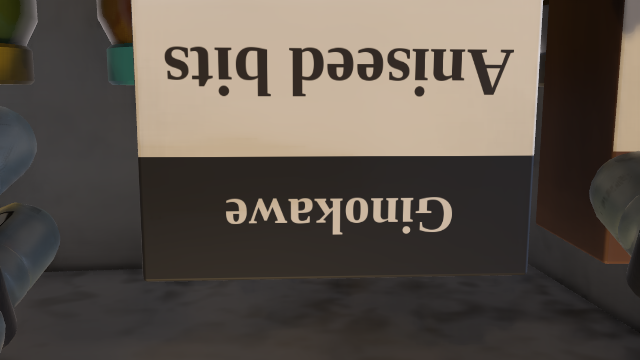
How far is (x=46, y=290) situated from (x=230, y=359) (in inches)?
6.63

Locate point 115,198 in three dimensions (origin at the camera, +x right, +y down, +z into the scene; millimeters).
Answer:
(-148, 13, 428)

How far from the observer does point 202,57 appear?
5.58 inches

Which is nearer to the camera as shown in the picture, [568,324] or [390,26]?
[390,26]

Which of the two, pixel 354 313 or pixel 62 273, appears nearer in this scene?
pixel 354 313

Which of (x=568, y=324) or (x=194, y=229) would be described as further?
(x=568, y=324)

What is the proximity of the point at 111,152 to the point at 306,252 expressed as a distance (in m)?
0.31

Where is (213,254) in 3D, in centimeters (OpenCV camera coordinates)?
(-2.7, 1.9, 14.9)

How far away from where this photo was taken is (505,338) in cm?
31.6

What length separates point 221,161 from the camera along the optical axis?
146 mm

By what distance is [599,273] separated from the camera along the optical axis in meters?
0.36

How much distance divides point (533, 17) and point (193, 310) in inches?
10.73

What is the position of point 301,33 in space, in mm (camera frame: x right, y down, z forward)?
(-4, -35, 142)

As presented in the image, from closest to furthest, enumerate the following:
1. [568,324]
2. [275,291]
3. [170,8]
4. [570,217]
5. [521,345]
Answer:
[170,8], [570,217], [521,345], [568,324], [275,291]

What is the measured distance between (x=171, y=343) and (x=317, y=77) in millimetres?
213

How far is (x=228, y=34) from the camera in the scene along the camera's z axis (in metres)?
0.14

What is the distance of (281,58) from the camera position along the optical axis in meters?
0.14

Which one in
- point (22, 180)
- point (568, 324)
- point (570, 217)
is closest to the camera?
point (570, 217)

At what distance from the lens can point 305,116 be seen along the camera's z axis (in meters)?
0.15

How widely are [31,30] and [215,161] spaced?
0.478 feet

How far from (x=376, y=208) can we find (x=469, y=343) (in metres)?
0.19

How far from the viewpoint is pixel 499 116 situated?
149 mm

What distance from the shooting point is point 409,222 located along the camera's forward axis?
151 mm
